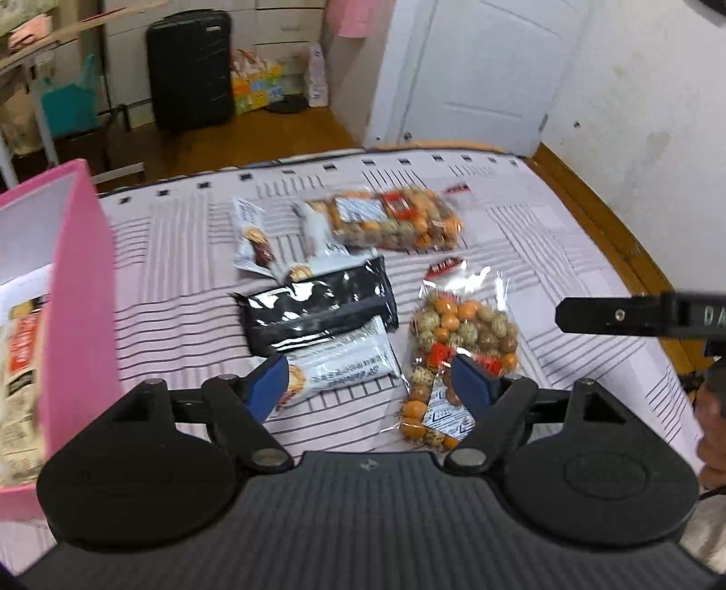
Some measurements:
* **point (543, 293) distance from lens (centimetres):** 33.5
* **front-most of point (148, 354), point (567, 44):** point (148, 354)
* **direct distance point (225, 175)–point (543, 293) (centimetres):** 41.0
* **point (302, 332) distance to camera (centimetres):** 25.0
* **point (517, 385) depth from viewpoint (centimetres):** 9.3
